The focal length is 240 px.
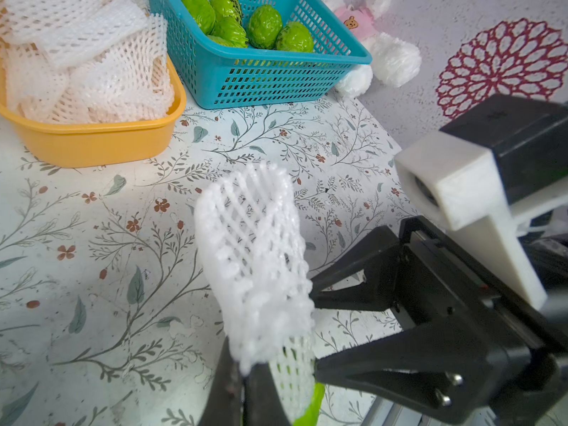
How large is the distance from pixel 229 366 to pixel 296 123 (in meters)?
0.41

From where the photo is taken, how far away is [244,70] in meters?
0.30

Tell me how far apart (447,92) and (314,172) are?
361mm

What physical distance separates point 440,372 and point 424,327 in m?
0.02

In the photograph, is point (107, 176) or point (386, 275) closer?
point (386, 275)

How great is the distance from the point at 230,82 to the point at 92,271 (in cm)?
25.8

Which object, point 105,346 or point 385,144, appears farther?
point 385,144

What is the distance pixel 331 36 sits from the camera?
47.2 centimetres

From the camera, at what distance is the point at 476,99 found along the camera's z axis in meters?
0.52

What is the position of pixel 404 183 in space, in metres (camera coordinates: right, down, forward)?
(0.056, -0.013, 0.125)

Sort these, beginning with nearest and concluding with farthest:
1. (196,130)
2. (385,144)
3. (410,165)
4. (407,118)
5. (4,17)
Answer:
(410,165), (4,17), (196,130), (385,144), (407,118)

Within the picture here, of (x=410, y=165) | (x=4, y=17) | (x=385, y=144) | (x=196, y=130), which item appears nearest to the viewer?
(x=410, y=165)

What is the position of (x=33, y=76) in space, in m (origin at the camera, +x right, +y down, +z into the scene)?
(-0.215, -0.111, 0.171)

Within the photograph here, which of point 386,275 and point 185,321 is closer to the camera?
point 386,275

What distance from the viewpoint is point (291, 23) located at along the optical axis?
0.45 m

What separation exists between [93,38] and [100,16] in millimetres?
31

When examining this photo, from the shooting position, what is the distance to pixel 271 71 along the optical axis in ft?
1.07

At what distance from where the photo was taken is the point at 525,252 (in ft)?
0.36

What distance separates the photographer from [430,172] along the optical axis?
105 millimetres

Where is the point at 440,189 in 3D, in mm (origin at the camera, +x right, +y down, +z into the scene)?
(57, -8, 100)

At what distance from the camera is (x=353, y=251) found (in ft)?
0.55

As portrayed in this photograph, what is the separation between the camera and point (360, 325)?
0.30m

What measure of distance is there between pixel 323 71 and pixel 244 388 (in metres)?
0.43
